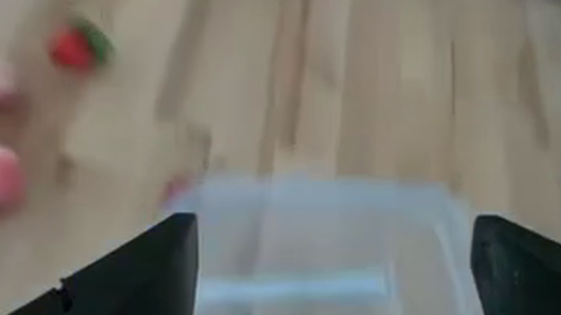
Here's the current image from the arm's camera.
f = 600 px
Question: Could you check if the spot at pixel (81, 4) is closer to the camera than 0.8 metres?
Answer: yes

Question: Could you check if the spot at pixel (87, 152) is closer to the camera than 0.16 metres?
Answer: no

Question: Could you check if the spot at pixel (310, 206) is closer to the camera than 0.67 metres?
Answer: yes

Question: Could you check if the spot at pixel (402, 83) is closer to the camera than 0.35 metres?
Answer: no

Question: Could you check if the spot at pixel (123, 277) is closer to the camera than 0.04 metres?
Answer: no

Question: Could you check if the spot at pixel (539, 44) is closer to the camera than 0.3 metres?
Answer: no

